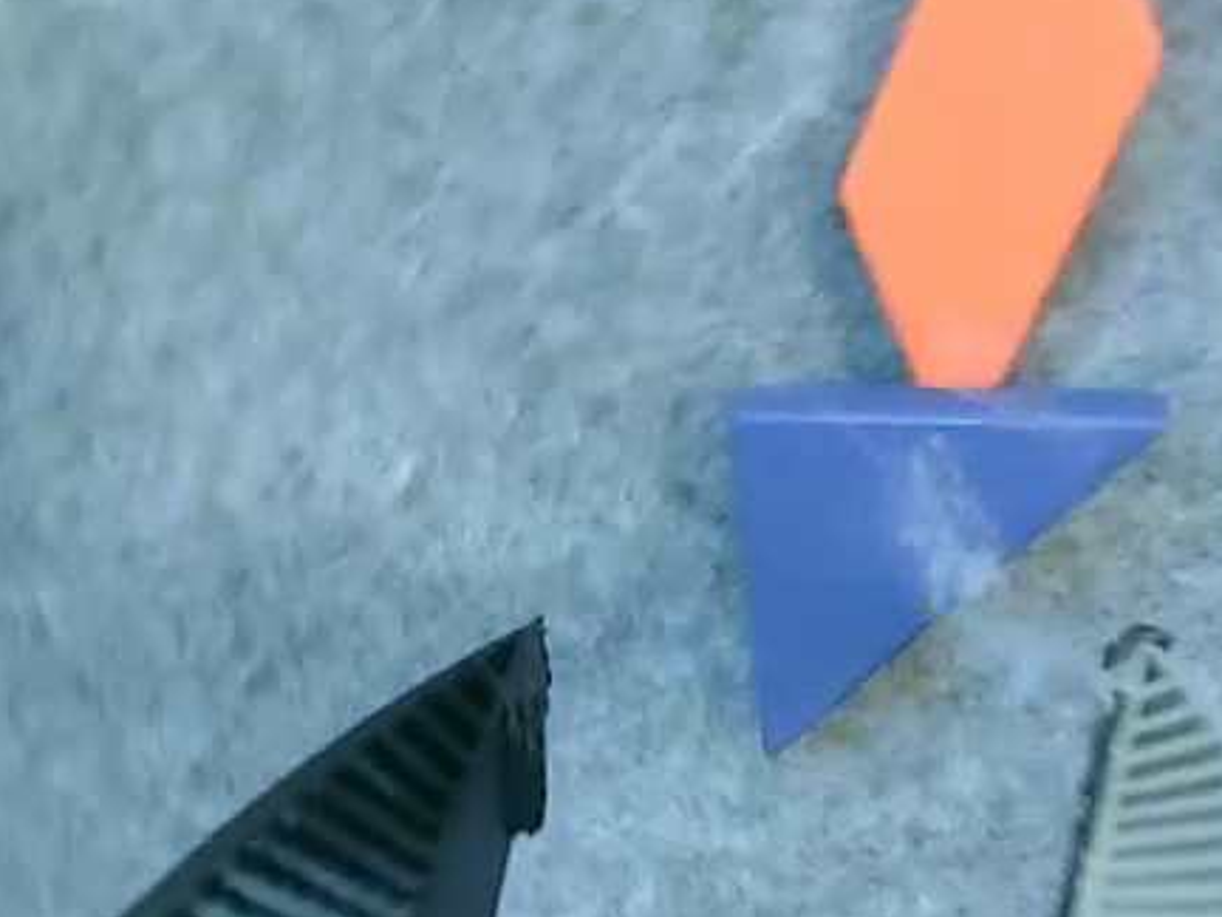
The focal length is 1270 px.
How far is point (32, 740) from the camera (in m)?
0.194
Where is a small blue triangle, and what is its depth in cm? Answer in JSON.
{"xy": [881, 496], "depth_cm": 14.0}
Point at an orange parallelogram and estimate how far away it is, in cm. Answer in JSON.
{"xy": [1025, 63], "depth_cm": 13.2}
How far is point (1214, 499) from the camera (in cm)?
14.9
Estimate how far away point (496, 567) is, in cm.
17.0
